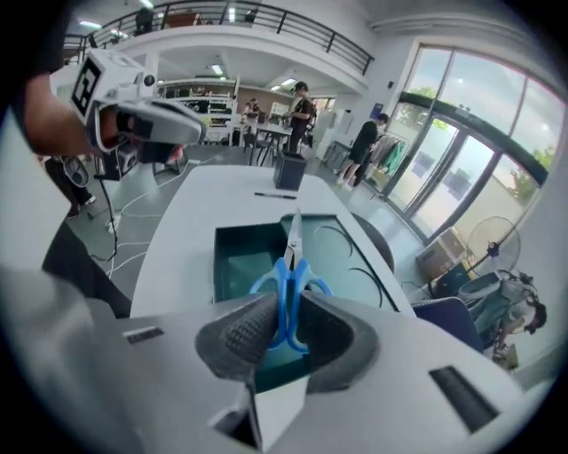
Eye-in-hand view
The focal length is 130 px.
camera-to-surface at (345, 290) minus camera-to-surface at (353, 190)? -2.75 m
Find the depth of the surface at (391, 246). 1.81 m
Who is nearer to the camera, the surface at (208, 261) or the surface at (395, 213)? The surface at (208, 261)
